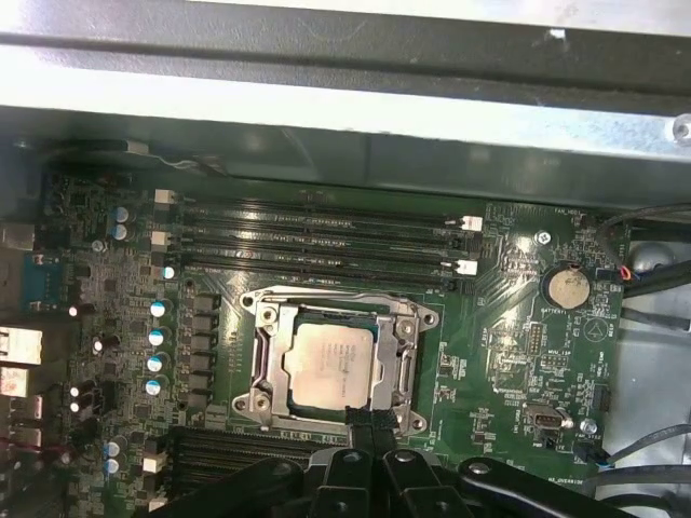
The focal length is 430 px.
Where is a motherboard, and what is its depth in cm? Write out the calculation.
Pixel: (243, 310)
Edges: (72, 345), (614, 345)
Apparent size = 614 - 72 = 542 px
True size ≈ 28.8 cm
Distance from the camera = focal length × true size / apparent size = 430 × 28.8 / 542 = 22.8 cm
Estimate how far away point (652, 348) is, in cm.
23.2
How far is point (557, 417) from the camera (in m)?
0.209
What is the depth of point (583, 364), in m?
0.220
